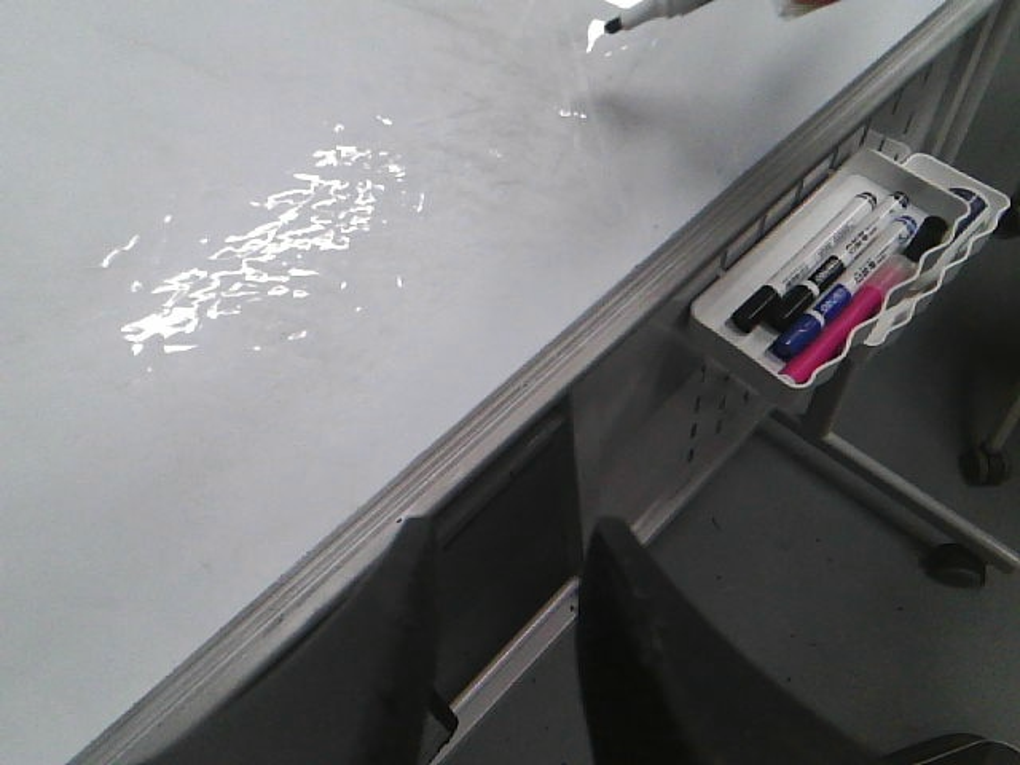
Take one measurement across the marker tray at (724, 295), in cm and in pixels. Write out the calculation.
True size ≈ 11.4 cm
Opposite edges: (796, 210), (903, 327)
Size in the image = √((903 - 796)² + (327 - 210)²) = 159 px
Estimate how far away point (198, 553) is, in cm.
25.1
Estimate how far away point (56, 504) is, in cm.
23.0
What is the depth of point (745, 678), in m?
0.075
